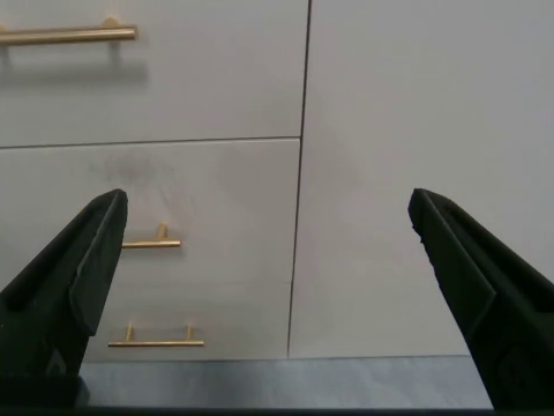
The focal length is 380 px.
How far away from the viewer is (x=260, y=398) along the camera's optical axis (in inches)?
26.80

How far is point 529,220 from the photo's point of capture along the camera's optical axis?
0.440m

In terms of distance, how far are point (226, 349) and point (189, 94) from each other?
0.457 meters

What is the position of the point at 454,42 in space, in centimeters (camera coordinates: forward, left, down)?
(29.0, -13.1, -12.3)

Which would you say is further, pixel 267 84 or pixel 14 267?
pixel 14 267

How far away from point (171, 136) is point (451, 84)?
9.46 inches

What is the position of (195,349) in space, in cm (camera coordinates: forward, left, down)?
(61.5, 13.7, 23.6)

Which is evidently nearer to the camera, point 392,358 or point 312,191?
point 312,191

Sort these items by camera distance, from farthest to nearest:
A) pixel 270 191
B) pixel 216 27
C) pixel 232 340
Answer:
pixel 232 340
pixel 270 191
pixel 216 27

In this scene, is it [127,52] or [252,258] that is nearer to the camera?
[127,52]

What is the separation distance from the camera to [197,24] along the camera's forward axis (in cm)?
27.1

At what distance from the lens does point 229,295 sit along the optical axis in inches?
20.18

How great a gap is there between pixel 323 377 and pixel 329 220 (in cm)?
41.8

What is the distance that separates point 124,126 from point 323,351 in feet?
1.630

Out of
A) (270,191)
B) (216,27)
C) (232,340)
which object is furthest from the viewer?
(232,340)

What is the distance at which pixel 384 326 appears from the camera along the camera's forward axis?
59.6 cm

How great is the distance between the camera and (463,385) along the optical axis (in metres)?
0.702

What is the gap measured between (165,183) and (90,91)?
0.361 feet

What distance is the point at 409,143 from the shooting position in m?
0.356

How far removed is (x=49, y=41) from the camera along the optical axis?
0.804ft

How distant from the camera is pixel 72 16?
0.259 meters

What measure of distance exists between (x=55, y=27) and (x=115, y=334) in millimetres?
471

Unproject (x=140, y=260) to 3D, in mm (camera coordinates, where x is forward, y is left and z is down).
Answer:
(453, 171, 65)
